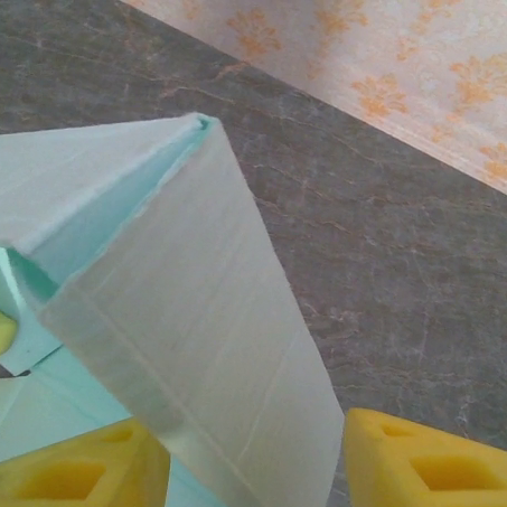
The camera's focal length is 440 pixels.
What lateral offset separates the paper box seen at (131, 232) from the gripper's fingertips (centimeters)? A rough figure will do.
left 2 centimeters
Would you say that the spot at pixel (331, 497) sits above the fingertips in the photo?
no
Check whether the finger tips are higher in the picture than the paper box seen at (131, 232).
no
